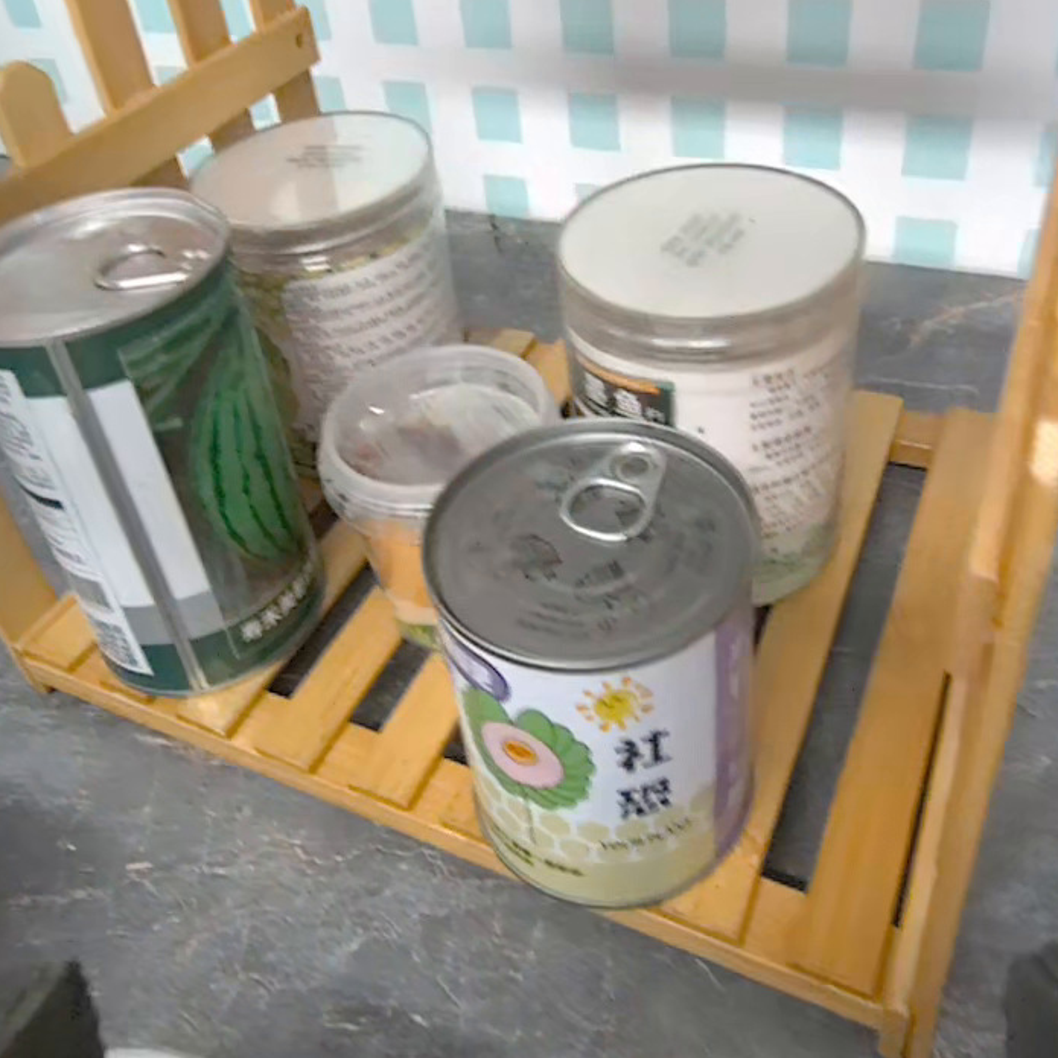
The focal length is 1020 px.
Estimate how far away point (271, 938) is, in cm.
27.7
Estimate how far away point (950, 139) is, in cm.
49.7
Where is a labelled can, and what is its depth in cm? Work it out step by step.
Pixel: (592, 664)
Endpoints: (448, 665), (751, 665)
Span in pixels = 751 - 448 = 303 px
True span ~ 6.5 cm
Depth = focal length * true span / span in pixels = 1020 * 6.5 / 303 = 21.9 cm
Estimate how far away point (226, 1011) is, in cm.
26.4
